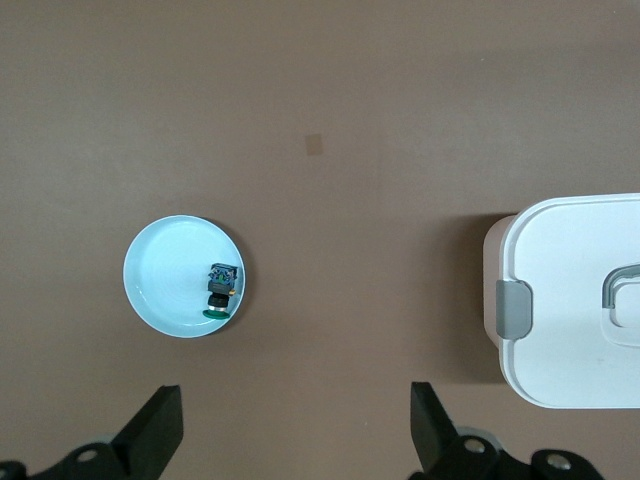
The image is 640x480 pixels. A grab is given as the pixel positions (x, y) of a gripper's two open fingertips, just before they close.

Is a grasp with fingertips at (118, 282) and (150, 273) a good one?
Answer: Yes

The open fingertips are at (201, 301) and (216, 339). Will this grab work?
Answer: Yes

